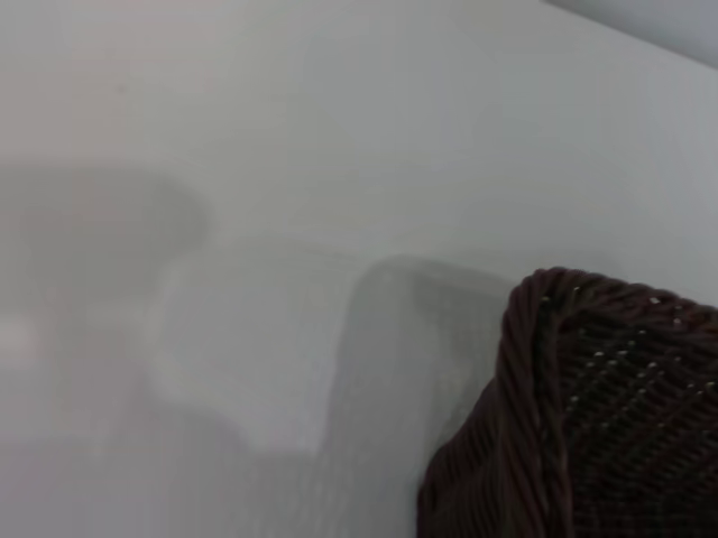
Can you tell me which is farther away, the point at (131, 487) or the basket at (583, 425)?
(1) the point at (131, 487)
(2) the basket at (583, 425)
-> 2
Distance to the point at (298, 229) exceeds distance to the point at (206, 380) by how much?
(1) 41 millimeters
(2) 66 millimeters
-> 1
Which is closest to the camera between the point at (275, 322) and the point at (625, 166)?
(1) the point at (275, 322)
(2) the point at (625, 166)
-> 1
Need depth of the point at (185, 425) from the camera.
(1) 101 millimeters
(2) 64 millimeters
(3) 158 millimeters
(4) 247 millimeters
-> 4
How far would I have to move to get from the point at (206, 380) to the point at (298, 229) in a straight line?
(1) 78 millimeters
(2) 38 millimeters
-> 1
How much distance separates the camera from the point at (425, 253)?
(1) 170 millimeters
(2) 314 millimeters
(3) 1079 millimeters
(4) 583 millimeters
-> 2
